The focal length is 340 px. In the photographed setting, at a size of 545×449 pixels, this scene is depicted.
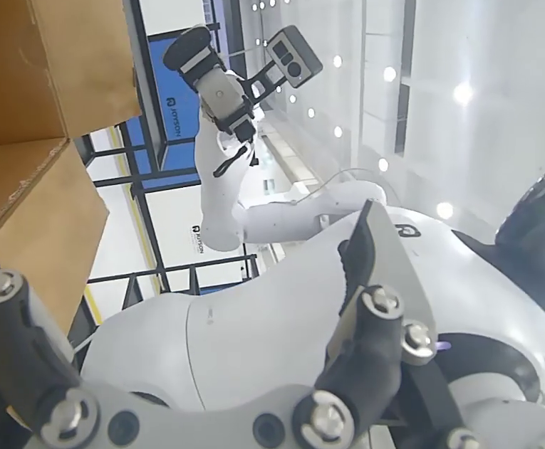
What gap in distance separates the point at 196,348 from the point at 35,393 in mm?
479

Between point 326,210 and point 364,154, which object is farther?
point 364,154

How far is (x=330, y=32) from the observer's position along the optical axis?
649.8 centimetres

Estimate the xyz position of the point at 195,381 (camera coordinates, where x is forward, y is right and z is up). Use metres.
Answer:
(0.486, -0.107, -0.220)

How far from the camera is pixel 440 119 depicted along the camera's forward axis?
18.192 ft

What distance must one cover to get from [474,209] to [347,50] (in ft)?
11.195

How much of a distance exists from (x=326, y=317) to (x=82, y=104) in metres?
0.425

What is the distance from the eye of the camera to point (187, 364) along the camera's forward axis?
49.4cm

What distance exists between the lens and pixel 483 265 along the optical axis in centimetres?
48.7

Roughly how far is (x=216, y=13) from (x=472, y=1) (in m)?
3.810

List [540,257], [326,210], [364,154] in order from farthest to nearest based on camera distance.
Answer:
[364,154] → [326,210] → [540,257]

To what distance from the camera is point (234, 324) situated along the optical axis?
0.517 metres

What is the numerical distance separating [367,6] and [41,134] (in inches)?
268.30

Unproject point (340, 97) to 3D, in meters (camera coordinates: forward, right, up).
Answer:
(6.826, 1.337, 2.482)

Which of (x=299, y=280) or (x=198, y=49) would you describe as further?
(x=299, y=280)

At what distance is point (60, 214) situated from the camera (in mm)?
325

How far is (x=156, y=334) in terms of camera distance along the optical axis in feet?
1.737

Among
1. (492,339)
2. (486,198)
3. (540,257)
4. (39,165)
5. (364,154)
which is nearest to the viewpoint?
(39,165)

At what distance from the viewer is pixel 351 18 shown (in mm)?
6039

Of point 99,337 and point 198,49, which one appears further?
point 99,337

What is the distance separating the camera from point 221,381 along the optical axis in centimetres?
48.3

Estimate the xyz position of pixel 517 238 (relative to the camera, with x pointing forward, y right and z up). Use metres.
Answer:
(0.535, 0.334, -0.017)

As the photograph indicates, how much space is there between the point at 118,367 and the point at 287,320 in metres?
0.266
